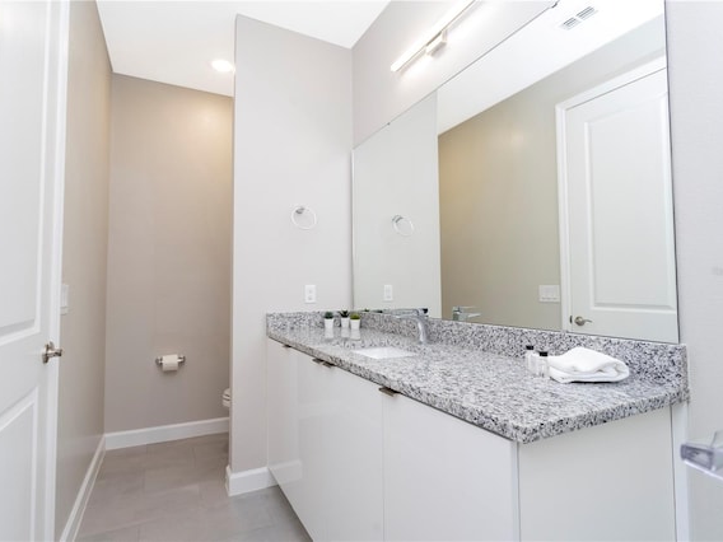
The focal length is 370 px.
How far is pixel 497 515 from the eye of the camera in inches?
29.5

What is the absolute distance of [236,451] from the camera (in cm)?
211

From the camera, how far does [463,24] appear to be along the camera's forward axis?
170cm

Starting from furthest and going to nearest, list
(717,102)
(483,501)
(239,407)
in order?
(239,407), (717,102), (483,501)

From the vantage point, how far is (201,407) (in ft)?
9.73

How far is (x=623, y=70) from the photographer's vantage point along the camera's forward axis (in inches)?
45.5

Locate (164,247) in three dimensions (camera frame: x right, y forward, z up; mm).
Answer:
(-1552, 2903, 186)

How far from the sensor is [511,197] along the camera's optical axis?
150 cm

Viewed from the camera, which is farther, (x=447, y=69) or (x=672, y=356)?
(x=447, y=69)

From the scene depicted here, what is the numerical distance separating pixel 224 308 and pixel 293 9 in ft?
7.17

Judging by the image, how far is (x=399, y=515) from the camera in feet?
3.39

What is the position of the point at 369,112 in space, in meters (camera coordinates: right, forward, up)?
(0.05, 2.39, 1.01)

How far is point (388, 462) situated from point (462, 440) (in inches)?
13.1

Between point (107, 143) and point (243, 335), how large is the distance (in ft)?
5.84

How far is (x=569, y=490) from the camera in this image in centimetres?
81

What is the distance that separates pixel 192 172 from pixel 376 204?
165cm

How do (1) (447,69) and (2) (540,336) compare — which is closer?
(2) (540,336)

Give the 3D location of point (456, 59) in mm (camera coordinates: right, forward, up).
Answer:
(435, 1742, 977)

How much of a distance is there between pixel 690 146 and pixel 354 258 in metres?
1.74

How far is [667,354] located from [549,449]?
0.51 metres

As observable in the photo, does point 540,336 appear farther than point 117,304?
No

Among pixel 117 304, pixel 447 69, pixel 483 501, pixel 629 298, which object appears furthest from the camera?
pixel 117 304

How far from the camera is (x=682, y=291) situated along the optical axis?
3.39 feet
